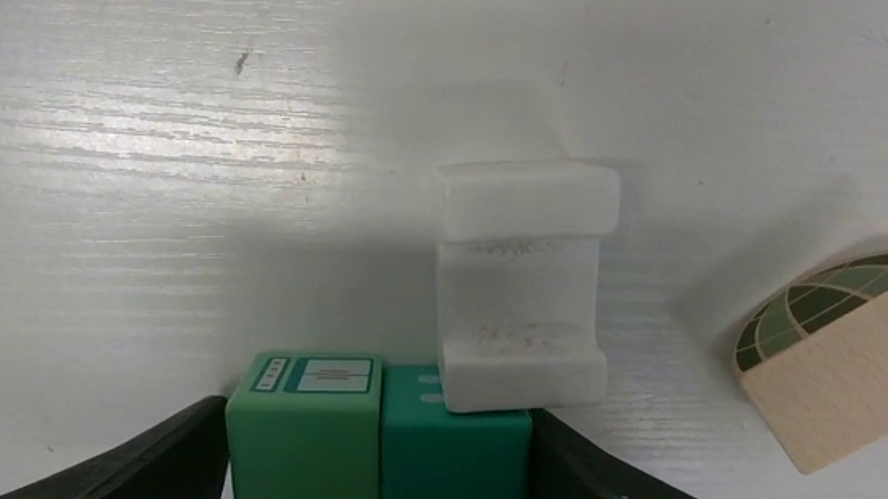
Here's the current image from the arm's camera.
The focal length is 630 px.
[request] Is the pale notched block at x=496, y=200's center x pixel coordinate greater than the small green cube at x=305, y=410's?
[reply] Yes
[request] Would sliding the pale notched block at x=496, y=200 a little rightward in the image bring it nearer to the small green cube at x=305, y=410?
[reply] No
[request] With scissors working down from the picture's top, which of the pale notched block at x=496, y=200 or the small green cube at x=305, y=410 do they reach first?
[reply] The pale notched block
